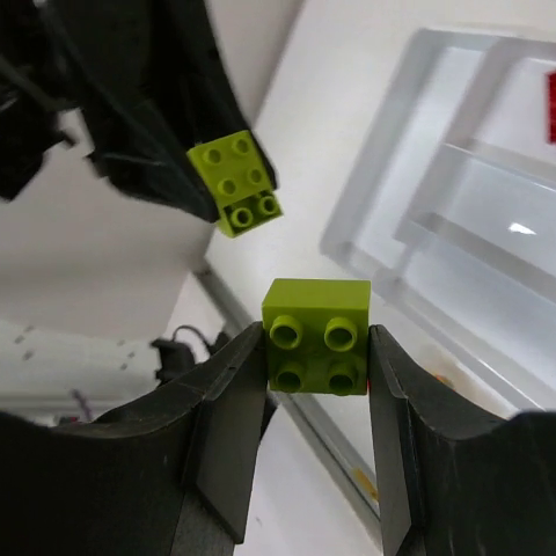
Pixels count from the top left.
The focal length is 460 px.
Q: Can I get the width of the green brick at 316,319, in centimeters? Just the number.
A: 2.9
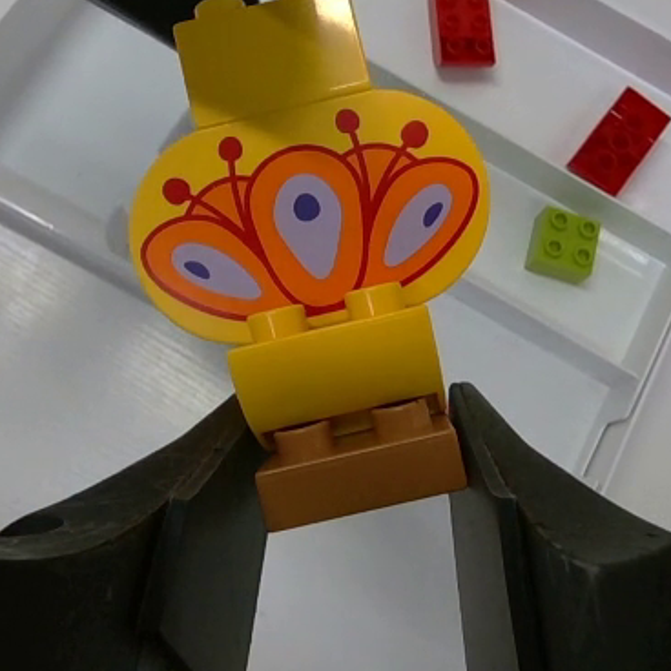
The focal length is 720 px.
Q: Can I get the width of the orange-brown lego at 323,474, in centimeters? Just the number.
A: 1.5
